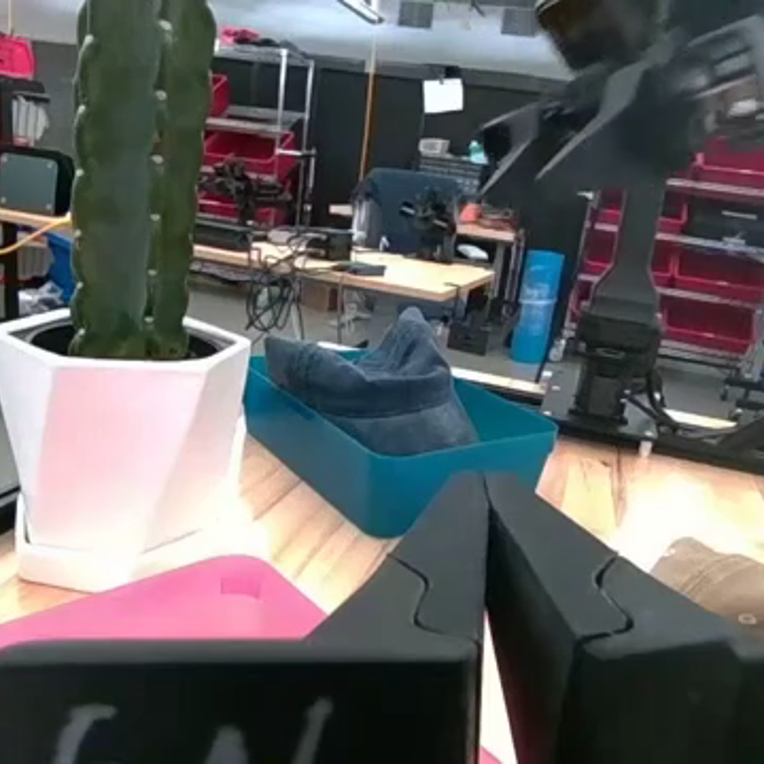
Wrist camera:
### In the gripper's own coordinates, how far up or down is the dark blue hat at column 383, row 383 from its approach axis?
0.125 m down

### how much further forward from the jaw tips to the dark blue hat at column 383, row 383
0.415 m

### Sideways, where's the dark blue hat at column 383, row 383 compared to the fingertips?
0.042 m to the left

